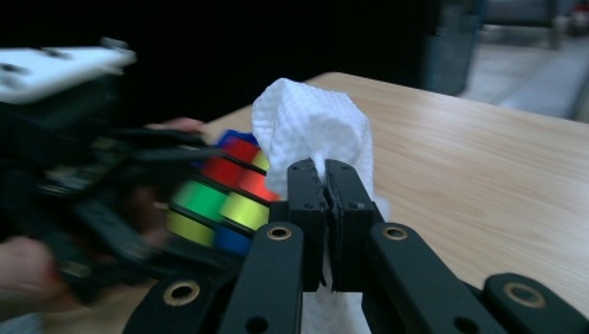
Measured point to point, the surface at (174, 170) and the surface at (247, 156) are 52 millimeters apart.
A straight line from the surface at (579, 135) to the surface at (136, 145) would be 489 millimeters long.
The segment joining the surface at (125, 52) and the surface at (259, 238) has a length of 138 millimeters.
